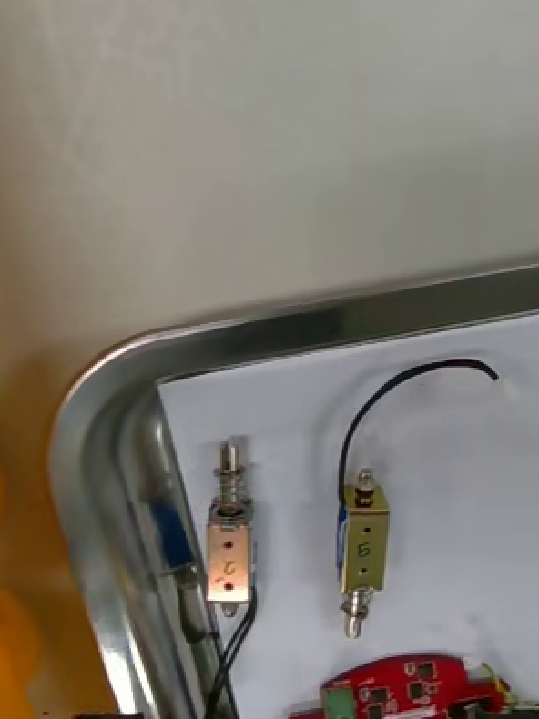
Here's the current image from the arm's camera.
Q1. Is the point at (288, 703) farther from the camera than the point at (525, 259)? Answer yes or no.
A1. Yes

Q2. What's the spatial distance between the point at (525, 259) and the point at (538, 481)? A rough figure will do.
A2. 8cm

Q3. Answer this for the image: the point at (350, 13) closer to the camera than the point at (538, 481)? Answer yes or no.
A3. Yes

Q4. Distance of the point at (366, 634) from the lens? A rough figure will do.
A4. 25cm

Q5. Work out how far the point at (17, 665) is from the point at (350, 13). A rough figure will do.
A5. 22cm

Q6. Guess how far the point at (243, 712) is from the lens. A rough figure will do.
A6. 25cm

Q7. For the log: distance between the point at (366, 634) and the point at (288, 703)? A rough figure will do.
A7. 4cm

